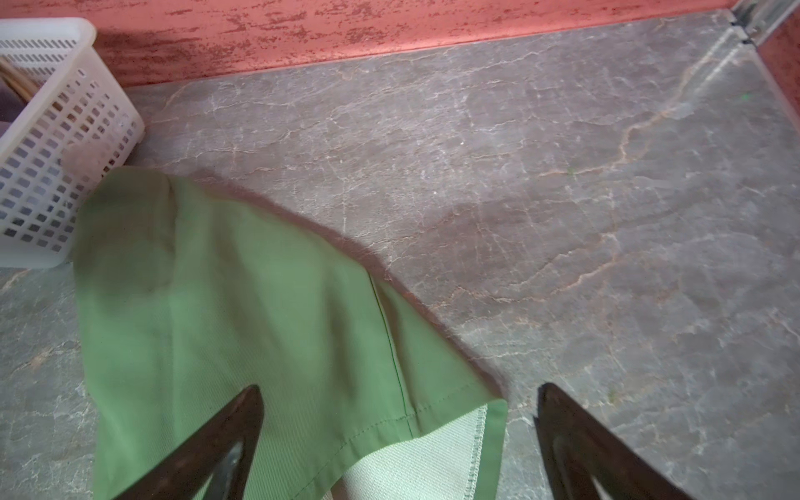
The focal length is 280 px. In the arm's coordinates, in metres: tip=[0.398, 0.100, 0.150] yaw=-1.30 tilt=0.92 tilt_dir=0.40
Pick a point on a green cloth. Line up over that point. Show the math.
Green cloth: pixel (221, 301)
Spot straight below the gripper: (424, 395)
Offset right in the picture ~ -0.147 m
Offset up in the picture ~ 0.058 m
Picture right, in the arm's axes = (cos(yaw), sin(yaw)) = (cos(-1.30), sin(-1.30)) = (0.267, -0.964)
Picture up, in the arm's axes = (-sin(yaw), cos(yaw)) = (0.964, 0.267)
Move = offset right * picture right + offset up * picture up = -0.147 * (0.267, -0.964) + 0.058 * (0.964, 0.267) = (0.017, 0.157) m
New position = tip + move = (0.398, 0.100) + (0.017, 0.157) = (0.415, 0.257) m
Distance to move = sqrt(0.017**2 + 0.157**2) = 0.158 m
Lined up to begin with (within 0.02 m)? 0.158 >= 0.02, so no
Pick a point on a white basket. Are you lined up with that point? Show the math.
White basket: pixel (73, 136)
Spot straight below the gripper: (424, 395)
Offset right in the picture ~ -0.345 m
Offset up in the picture ~ 0.217 m
Picture right, in the arm's axes = (cos(yaw), sin(yaw)) = (cos(-1.30), sin(-1.30)) = (0.267, -0.964)
Picture up, in the arm's axes = (-sin(yaw), cos(yaw)) = (0.964, 0.267)
Move = offset right * picture right + offset up * picture up = -0.345 * (0.267, -0.964) + 0.217 * (0.964, 0.267) = (0.117, 0.391) m
New position = tip + move = (0.398, 0.100) + (0.117, 0.391) = (0.515, 0.491) m
Distance to move = sqrt(0.117**2 + 0.391**2) = 0.408 m
Lined up (within 0.02 m)? 0.408 >= 0.02, so no
